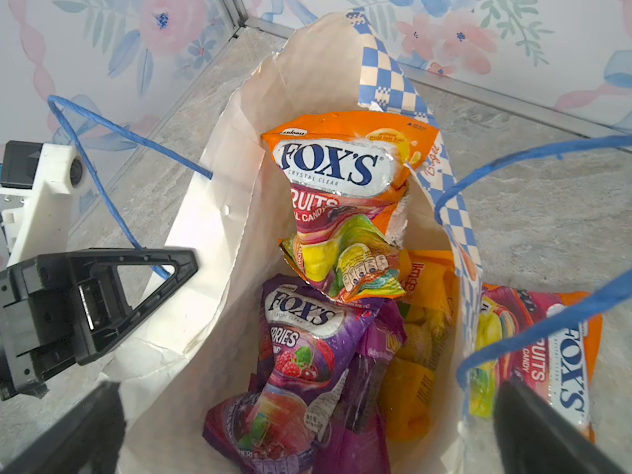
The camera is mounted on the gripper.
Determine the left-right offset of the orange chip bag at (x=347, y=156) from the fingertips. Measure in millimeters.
right 31 mm
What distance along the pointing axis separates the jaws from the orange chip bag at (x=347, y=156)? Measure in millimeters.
roughly 160 mm
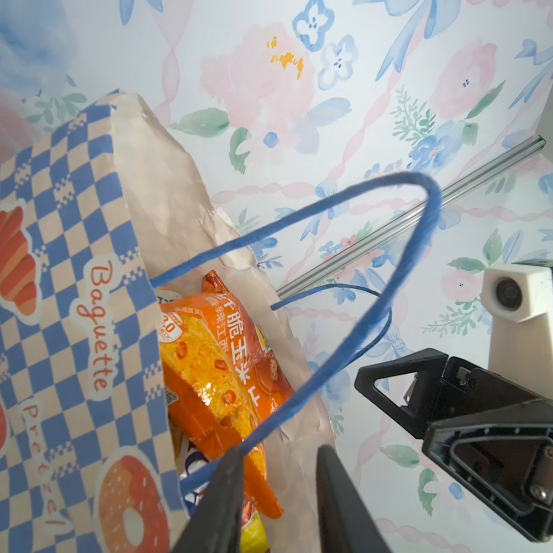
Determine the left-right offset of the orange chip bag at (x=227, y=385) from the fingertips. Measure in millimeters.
left 29 mm
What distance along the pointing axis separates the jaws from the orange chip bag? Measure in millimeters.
roughly 68 mm
